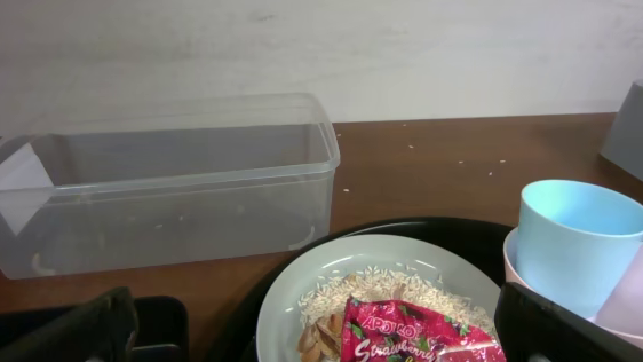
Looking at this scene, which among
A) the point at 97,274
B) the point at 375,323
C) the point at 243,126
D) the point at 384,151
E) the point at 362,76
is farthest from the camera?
the point at 362,76

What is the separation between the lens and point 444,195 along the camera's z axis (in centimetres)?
43.4

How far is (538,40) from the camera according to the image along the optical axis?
58.0 cm

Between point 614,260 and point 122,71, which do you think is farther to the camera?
point 122,71

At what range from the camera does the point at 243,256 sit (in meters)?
0.35

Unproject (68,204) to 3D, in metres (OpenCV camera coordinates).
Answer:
(-0.194, 0.018, 0.281)

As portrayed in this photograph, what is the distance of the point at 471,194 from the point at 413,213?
0.08 m

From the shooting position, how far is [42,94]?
563 mm

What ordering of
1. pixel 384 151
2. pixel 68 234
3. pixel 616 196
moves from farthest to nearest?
pixel 384 151 → pixel 68 234 → pixel 616 196

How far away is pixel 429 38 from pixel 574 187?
364 mm

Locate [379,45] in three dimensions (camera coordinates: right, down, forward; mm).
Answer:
(89, -209, 568)

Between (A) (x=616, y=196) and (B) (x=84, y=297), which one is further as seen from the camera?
(B) (x=84, y=297)

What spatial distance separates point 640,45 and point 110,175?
2.692 feet

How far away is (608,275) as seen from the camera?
0.25 m

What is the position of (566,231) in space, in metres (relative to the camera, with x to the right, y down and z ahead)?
(0.157, 0.033, 0.238)

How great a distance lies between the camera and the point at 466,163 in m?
0.50

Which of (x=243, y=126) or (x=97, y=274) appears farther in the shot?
(x=243, y=126)

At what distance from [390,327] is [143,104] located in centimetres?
52.8

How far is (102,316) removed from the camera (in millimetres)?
81

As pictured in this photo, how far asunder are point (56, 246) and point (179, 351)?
0.14 m

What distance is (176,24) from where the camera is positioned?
0.53m

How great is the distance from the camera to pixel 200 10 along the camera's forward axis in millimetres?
524

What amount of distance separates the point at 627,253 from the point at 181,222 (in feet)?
1.05
